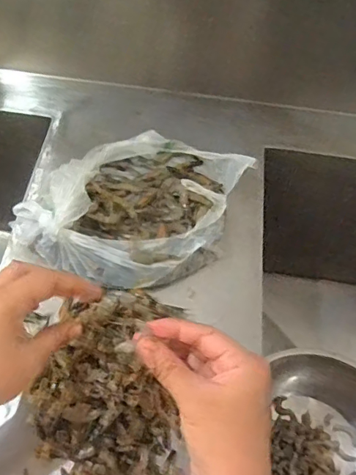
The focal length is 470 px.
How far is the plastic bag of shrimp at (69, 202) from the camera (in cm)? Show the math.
Endpoints: (3, 265), (254, 160)
True span ≈ 27.6 cm
Apparent span = √((254 - 3)² + (265 - 160)²) = 272 px
Distance = focal length · true span / apparent span = 470 · 27.6 / 272 = 47.7 cm
